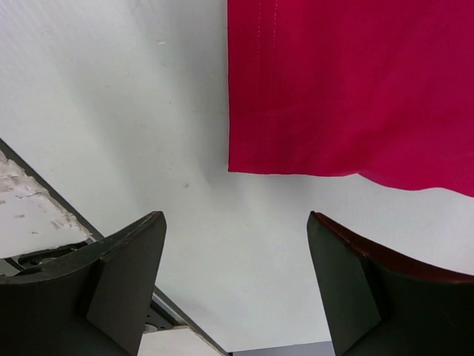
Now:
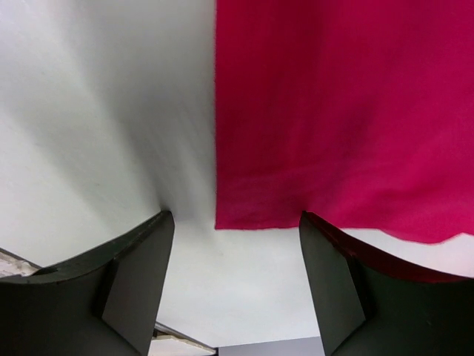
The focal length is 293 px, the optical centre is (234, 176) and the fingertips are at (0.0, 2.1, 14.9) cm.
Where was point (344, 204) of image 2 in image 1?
[329, 147]
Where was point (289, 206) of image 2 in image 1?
[286, 149]
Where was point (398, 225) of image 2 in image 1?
[376, 168]
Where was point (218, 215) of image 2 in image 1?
[231, 156]
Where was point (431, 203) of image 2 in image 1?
[399, 144]
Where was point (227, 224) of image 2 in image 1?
[238, 166]
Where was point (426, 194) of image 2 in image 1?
[392, 134]
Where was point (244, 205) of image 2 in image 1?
[251, 147]
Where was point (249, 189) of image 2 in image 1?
[253, 129]
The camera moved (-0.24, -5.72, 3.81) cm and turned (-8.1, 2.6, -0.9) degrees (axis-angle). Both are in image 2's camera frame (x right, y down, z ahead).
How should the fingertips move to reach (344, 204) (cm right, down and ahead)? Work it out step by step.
In image 1: (329, 147)
Lens distortion: small
With the camera's turn undone = (329, 147) rotated by (8.1, -2.6, 0.9) degrees = (317, 106)
Disparity in y = 106 - 204 = -98 px
Pixels from centre = 106 - 176 = -70 px
Depth = (focal length * move down - pixels from centre * move ahead) / disparity = (293 * (-5.72) - (-70) * 3.81) / (-98) = (-1675.96 - (-266.7)) / (-98) = -1409.26 / (-98) = 14.4 cm
Right of the camera = (x - centre x) * depth / focal length = (344 - 234) * 14.4 / 293 = 5.4 cm
Down from the camera = (y - centre y) * depth / focal length = (204 - 176) * 14.4 / 293 = 1.4 cm
From the fingertips = (right, down, depth) - fingertips = (5.4, 1.4, 14.4) - (0.0, 2.1, 14.9) = (5.4, -0.7, -0.5) cm
If I closed now, would that point be between the fingertips? no
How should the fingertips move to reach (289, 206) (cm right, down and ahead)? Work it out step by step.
In image 1: (286, 149)
Lens distortion: small
With the camera's turn undone = (286, 149) rotated by (8.1, -2.6, 0.9) degrees = (274, 107)
Disparity in y = 107 - 206 = -99 px
Pixels from centre = 107 - 176 = -69 px
Depth = (focal length * move down - pixels from centre * move ahead) / disparity = (293 * (-5.72) - (-69) * 3.81) / (-99) = (-1675.96 - (-262.89)) / (-99) = -1413.07 / (-99) = 14.3 cm
Right of the camera = (x - centre x) * depth / focal length = (289 - 234) * 14.3 / 293 = 2.7 cm
Down from the camera = (y - centre y) * depth / focal length = (206 - 176) * 14.3 / 293 = 1.5 cm
From the fingertips = (right, down, depth) - fingertips = (2.7, 1.5, 14.3) - (0.0, 2.1, 14.9) = (2.7, -0.6, -0.6) cm
If I closed now, would that point be between the fingertips? maybe
